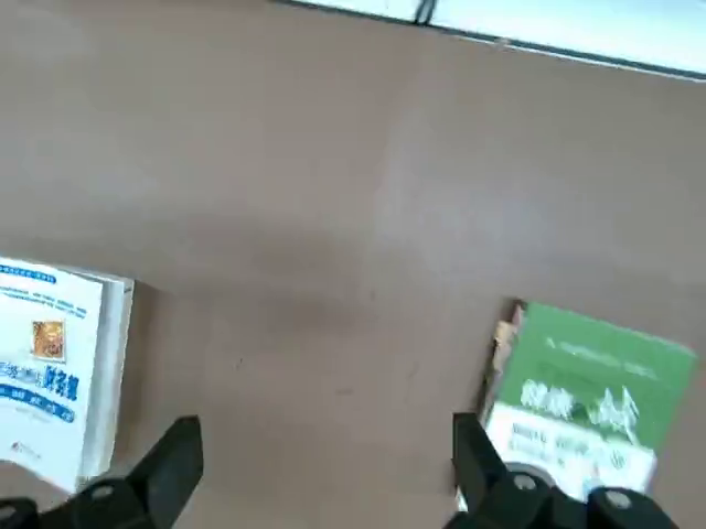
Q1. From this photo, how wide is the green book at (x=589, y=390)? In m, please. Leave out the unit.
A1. 0.183

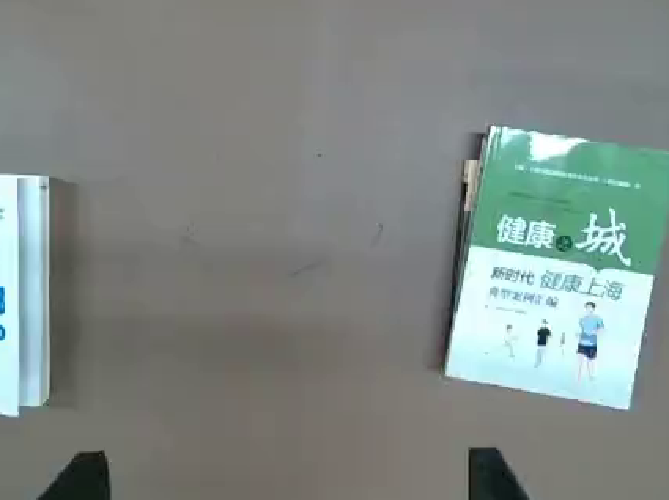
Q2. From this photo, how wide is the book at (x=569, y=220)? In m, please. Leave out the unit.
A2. 0.176

